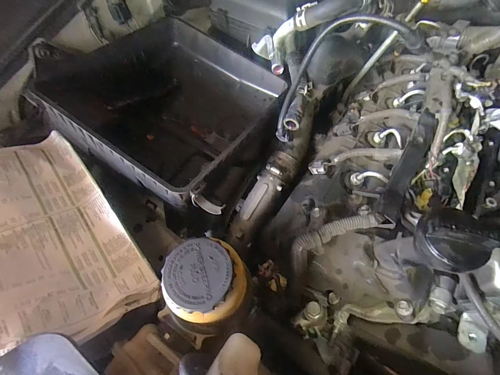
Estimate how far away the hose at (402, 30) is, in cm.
39.1
